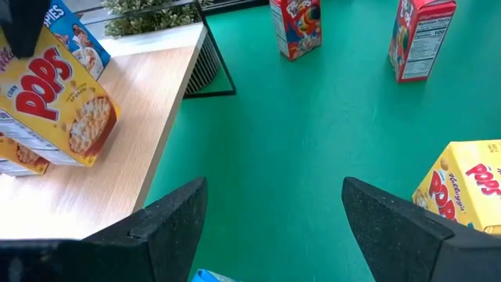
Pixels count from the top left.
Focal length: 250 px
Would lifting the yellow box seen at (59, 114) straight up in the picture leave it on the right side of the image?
No

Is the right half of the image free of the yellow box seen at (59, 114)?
Yes

